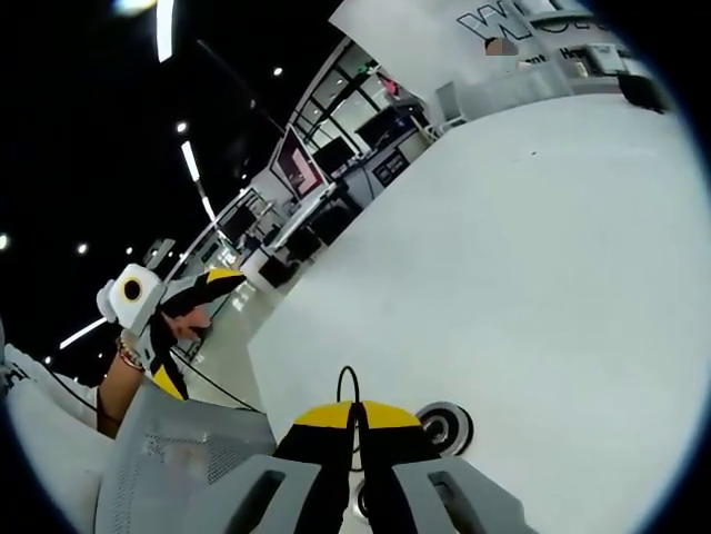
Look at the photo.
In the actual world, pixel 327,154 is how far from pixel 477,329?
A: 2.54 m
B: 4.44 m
A

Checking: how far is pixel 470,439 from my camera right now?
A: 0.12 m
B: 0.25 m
A

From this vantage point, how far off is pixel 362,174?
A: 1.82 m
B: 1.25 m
A

